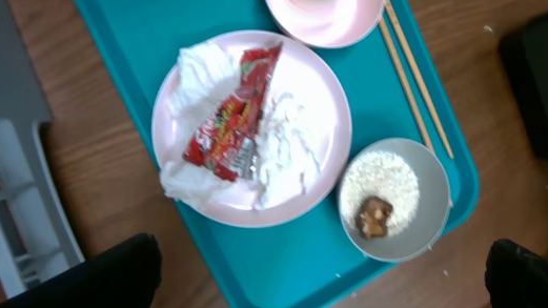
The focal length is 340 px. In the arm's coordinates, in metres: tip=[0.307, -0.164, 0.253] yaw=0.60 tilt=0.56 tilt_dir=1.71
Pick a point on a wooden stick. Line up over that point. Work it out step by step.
Wooden stick: pixel (444, 141)
Going straight down, the gripper lands at: (255, 178)
Offset right in the image ≈ 0.218 m
Offset up in the image ≈ 0.036 m
Image right, in the arm's axes = (cos(yaw), sin(yaw)) = (cos(0.60), sin(0.60)) = (0.825, 0.565)
Image up, in the arm's axes = (-sin(yaw), cos(yaw)) = (-0.565, 0.825)
Move = offset right × image right + offset up × image up = 0.218 × (0.825, 0.565) + 0.036 × (-0.565, 0.825) = (0.160, 0.153) m
Target = tip + move = (0.307, -0.164) + (0.160, 0.153) = (0.467, -0.011) m
Distance to move = √(0.160² + 0.153²) = 0.221 m
Lined up before the move (within 0.02 m)? 0.221 ≥ 0.02, so no
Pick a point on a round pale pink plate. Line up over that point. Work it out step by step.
Round pale pink plate: pixel (304, 77)
Going straight down, the gripper lands at: (255, 178)
Offset right in the image ≈ 0.048 m
Offset up in the image ≈ 0.099 m
Image right, in the arm's axes = (cos(yaw), sin(yaw)) = (cos(0.60), sin(0.60)) = (0.825, 0.565)
Image up, in the arm's axes = (-sin(yaw), cos(yaw)) = (-0.565, 0.825)
Move = offset right × image right + offset up × image up = 0.048 × (0.825, 0.565) + 0.099 × (-0.565, 0.825) = (-0.016, 0.109) m
Target = tip + move = (0.307, -0.164) + (-0.016, 0.109) = (0.291, -0.055) m
Distance to move = √((-0.016)² + 0.109²) = 0.110 m
Lined up before the move (within 0.02 m)? 0.110 ≥ 0.02, so no
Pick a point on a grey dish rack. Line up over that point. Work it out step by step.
Grey dish rack: pixel (33, 246)
Going straight down, the gripper lands at: (255, 178)
Offset right in the image ≈ -0.156 m
Offset up in the image ≈ -0.044 m
Image right, in the arm's axes = (cos(yaw), sin(yaw)) = (cos(0.60), sin(0.60)) = (0.825, 0.565)
Image up, in the arm's axes = (-sin(yaw), cos(yaw)) = (-0.565, 0.825)
Move = offset right × image right + offset up × image up = -0.156 × (0.825, 0.565) + (-0.044) × (-0.565, 0.825) = (-0.104, -0.124) m
Target = tip + move = (0.307, -0.164) + (-0.104, -0.124) = (0.203, -0.288) m
Distance to move = √((-0.104)² + (-0.124)²) = 0.162 m
Lined up before the move (within 0.02 m)? 0.162 ≥ 0.02, so no
